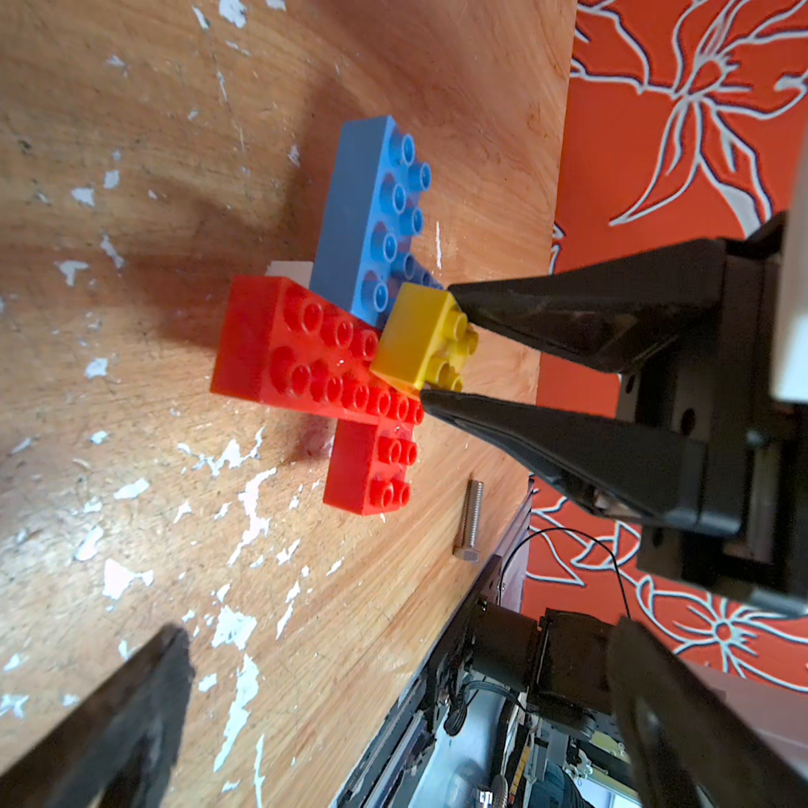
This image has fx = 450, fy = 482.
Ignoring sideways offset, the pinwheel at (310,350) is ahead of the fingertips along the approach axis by 0.057 m.
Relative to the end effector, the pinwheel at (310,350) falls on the left.
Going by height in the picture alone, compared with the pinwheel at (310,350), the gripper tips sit lower.
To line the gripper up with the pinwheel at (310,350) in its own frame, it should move 0.021 m left and 0.040 m up.
